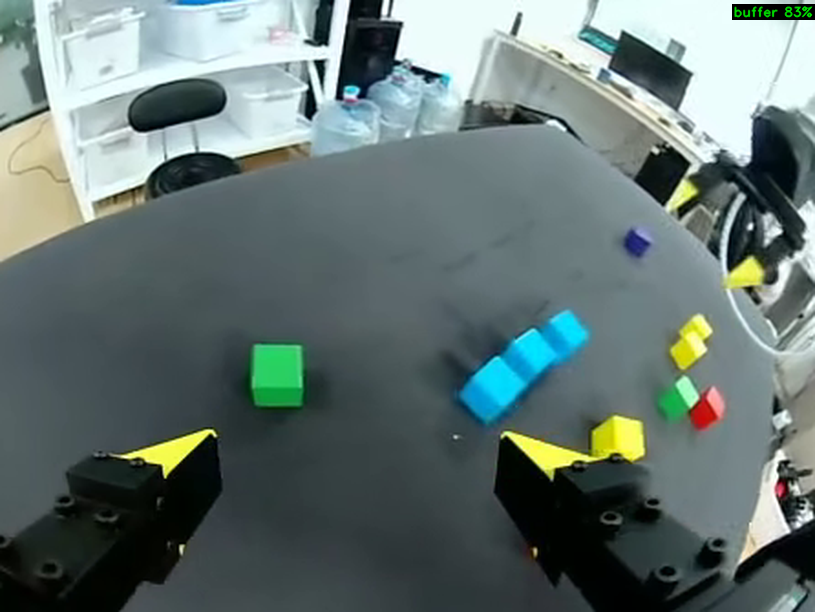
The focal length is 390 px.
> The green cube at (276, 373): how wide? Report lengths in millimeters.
For the green cube at (276, 373), the width is 33 mm.
